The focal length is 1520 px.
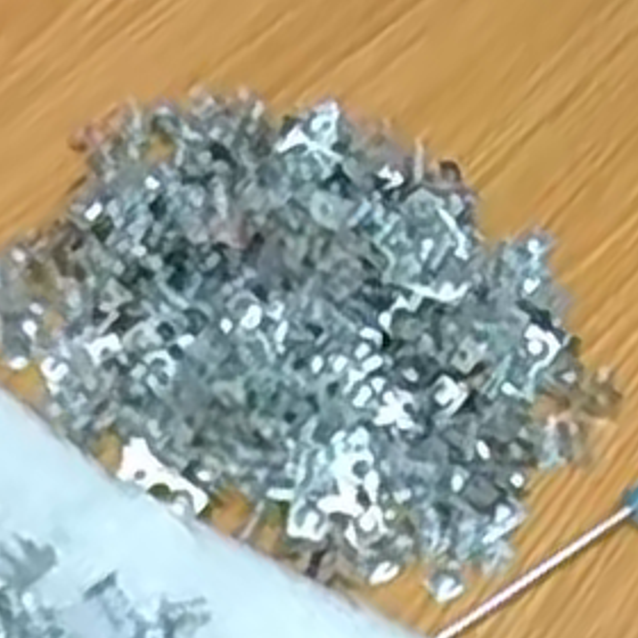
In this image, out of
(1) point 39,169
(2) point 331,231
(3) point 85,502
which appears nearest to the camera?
(3) point 85,502

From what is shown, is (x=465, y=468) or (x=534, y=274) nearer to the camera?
(x=465, y=468)

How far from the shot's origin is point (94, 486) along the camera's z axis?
1.190ft

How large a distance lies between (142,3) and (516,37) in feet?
0.398

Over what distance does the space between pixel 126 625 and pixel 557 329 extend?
13.4cm

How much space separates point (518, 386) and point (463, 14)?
16.0 cm

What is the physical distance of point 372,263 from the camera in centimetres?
39.4

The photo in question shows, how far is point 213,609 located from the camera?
13.36 inches

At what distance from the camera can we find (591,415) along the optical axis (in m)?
0.383

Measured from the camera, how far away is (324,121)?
43.5cm

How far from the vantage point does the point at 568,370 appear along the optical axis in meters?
0.388

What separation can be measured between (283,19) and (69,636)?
23.2 cm

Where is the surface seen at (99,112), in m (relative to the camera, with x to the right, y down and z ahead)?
(-0.065, -0.061, 0.457)

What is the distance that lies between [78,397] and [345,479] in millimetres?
70

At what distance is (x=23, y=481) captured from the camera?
1.193 feet

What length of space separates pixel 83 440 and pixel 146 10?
0.571 ft

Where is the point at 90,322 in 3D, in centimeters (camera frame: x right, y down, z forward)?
(-5.8, 0.1, 40.0)

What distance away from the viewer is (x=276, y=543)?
359 millimetres

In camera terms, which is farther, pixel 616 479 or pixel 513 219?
pixel 513 219

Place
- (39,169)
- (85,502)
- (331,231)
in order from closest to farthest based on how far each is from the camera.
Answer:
(85,502) → (331,231) → (39,169)

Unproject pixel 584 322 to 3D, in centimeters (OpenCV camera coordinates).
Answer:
(7.1, 0.1, 40.2)

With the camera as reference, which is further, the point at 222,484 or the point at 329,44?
the point at 329,44

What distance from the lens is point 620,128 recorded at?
45.7 cm
